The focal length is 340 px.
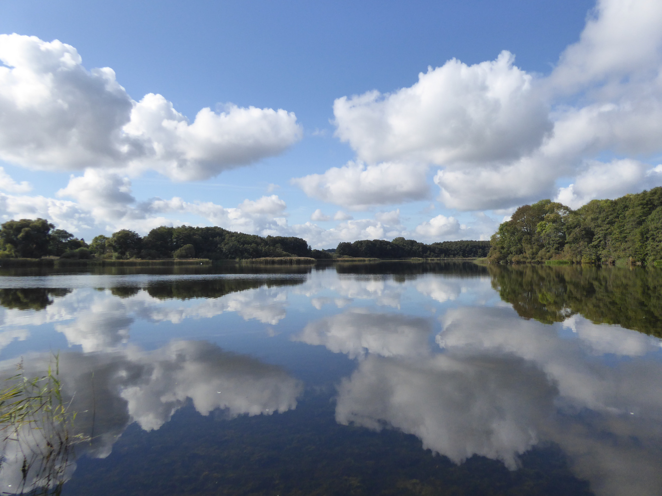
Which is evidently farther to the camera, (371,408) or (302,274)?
(302,274)

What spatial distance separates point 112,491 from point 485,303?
51.4 ft

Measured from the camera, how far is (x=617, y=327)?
10625 mm

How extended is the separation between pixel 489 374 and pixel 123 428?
6.36m

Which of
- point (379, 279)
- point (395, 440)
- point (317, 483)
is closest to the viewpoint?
point (317, 483)

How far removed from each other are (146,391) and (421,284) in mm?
21555

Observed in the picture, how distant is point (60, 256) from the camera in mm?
71438

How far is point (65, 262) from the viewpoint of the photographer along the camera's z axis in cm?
6988

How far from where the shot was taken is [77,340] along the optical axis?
9.54 meters

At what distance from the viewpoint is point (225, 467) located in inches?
155

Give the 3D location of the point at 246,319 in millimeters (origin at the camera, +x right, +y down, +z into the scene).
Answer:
(-3071, 2605, 12281)

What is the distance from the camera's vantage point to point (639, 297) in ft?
54.0

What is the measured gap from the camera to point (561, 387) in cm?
605

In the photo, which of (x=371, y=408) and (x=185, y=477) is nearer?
(x=185, y=477)

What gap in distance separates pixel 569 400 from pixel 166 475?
19.7 ft

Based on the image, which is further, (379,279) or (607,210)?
(607,210)

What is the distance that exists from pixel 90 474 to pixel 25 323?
436 inches

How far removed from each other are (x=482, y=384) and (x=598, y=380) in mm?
2281

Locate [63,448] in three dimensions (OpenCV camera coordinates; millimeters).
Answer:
(-3418, 2571, 4336)

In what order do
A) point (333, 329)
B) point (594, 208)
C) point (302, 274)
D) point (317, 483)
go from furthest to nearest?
point (594, 208) > point (302, 274) > point (333, 329) > point (317, 483)

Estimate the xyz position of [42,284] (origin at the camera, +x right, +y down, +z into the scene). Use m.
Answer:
(-22.44, 2.80, 26.34)

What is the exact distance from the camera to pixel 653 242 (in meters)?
42.5

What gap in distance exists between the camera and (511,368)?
702cm
